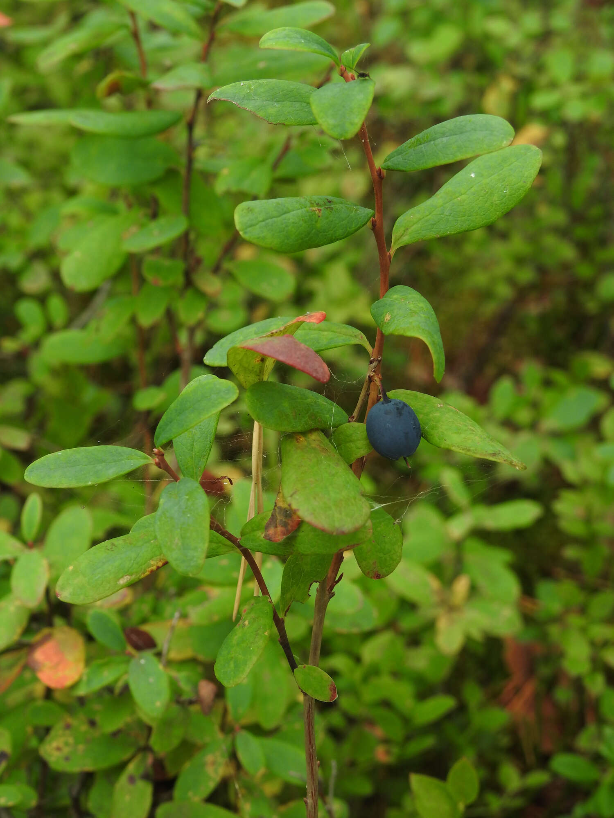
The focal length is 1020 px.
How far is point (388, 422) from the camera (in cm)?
13.7
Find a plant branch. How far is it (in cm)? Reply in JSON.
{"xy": [262, 588], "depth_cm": 15.7}
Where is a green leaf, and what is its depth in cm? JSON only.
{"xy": [470, 197], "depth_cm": 14.5}
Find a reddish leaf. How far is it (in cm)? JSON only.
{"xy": [290, 355], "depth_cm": 12.7}
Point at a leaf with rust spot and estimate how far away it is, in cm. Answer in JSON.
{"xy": [453, 428], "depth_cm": 14.0}
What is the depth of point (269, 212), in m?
0.139
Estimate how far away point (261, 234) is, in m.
0.138
